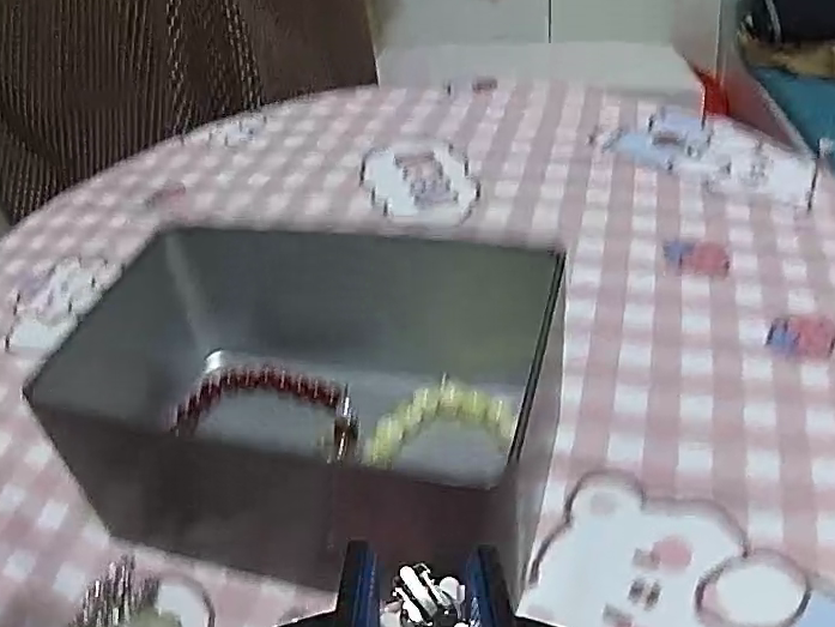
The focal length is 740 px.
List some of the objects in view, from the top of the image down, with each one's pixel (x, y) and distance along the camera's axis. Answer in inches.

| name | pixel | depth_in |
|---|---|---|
| gray storage box | [383, 318] | 10.2 |
| red bead bracelet | [328, 396] | 10.6 |

